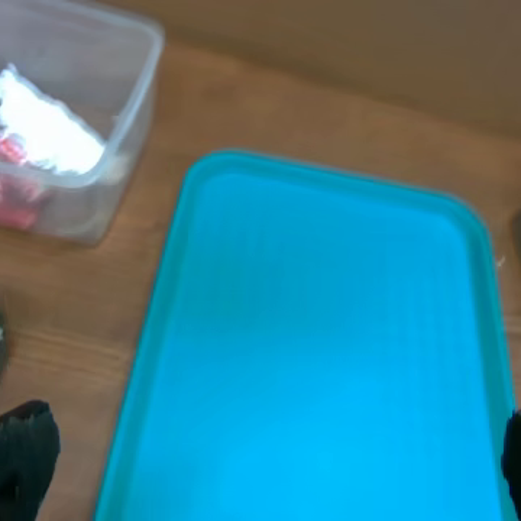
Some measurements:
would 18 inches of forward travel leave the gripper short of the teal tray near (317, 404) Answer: no
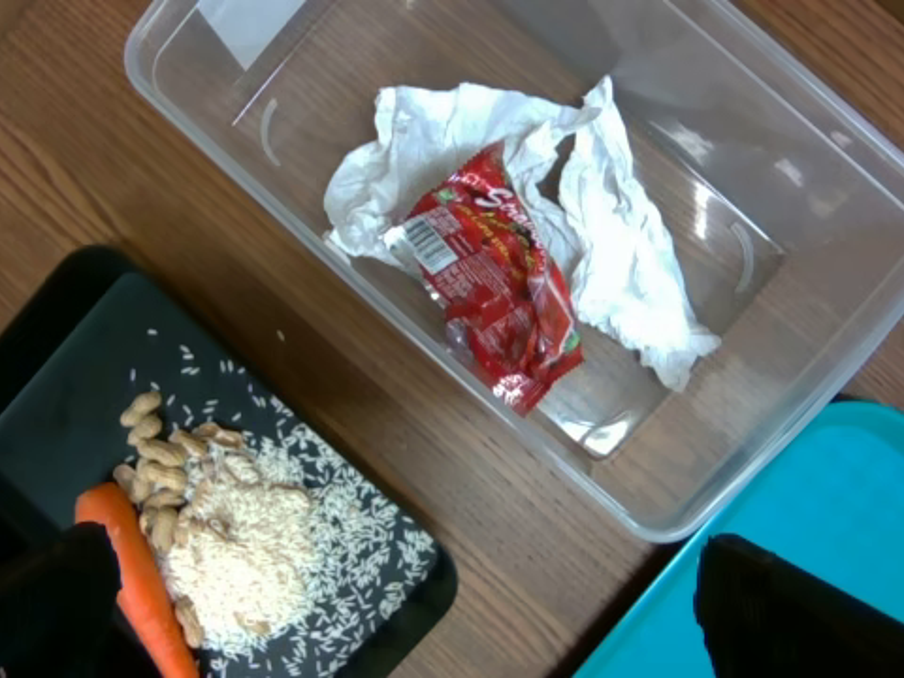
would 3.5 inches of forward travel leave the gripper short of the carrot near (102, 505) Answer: yes
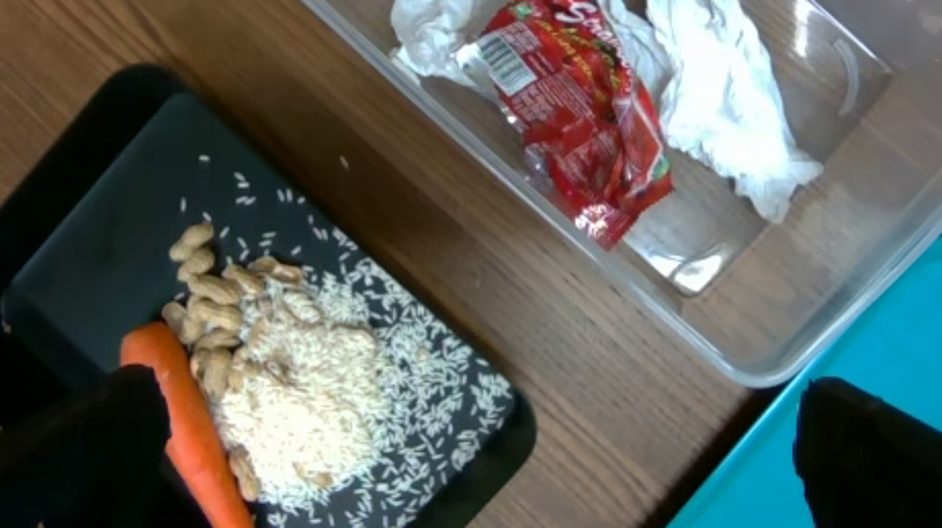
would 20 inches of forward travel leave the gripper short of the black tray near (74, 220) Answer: no
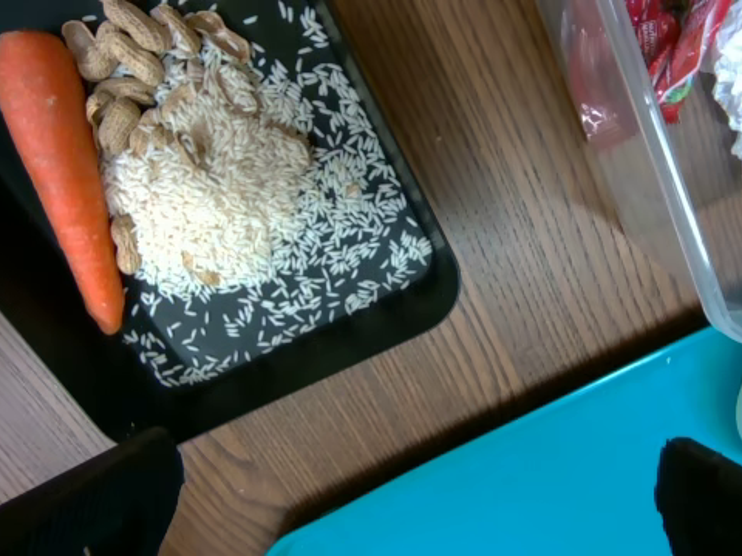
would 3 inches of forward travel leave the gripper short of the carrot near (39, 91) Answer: yes
